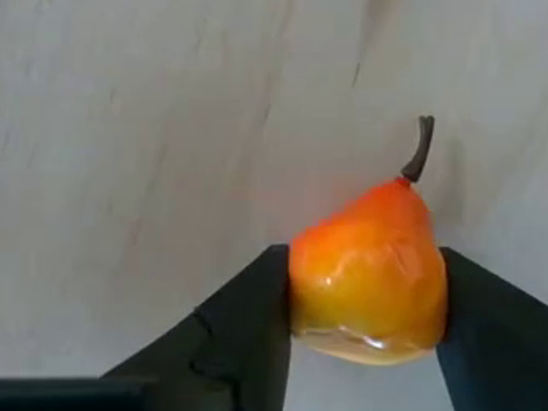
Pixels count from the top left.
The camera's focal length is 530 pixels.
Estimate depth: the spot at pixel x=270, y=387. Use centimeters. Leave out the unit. 8.1
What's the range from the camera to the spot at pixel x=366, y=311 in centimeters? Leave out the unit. 8.6
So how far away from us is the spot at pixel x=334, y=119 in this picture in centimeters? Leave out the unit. 11.3
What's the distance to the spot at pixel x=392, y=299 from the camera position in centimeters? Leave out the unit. 8.6
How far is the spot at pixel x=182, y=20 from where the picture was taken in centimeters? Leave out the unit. 10.5
